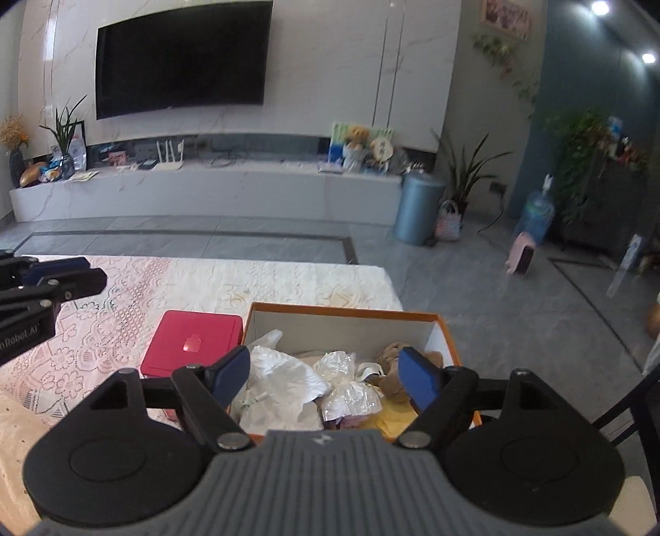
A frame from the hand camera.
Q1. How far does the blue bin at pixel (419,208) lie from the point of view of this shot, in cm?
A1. 164.4 centimetres, roughly.

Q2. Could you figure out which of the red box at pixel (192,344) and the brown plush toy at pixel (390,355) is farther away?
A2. The brown plush toy, by depth.

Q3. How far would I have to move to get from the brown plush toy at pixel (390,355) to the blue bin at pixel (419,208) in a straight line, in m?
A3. It's about 1.372 metres.

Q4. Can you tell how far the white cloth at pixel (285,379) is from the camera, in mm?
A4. It's 369 millimetres away.

